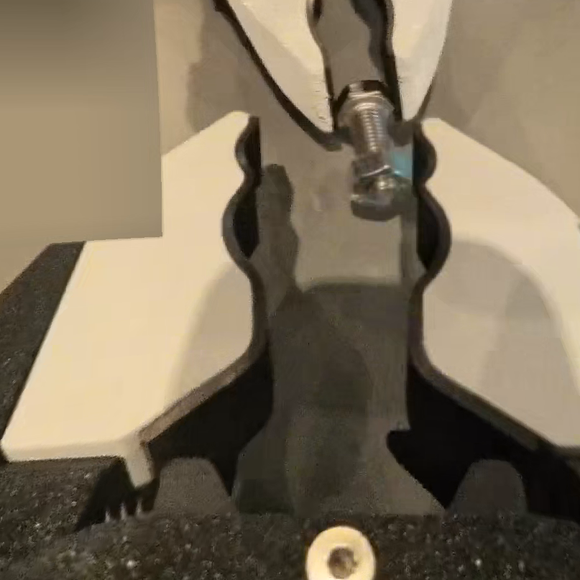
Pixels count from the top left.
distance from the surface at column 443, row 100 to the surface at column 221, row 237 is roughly 14.2cm
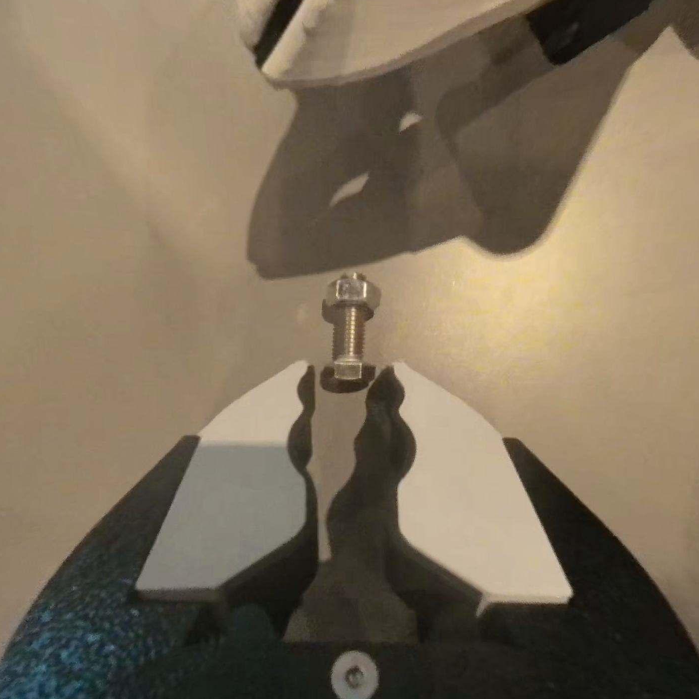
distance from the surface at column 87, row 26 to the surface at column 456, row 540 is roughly 22.5cm
